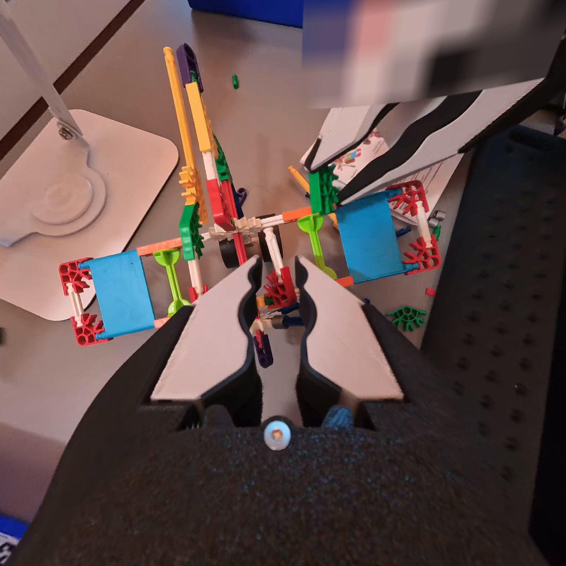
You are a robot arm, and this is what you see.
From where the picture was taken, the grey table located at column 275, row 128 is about 287 mm away.
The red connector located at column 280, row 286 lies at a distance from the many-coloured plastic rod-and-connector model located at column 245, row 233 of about 56 mm.
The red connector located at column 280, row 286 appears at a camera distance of 143 mm.
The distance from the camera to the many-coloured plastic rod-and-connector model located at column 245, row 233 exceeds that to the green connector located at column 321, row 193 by 48 mm.
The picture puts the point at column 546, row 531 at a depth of 178 mm.
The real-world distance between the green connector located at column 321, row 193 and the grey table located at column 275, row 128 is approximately 215 mm.
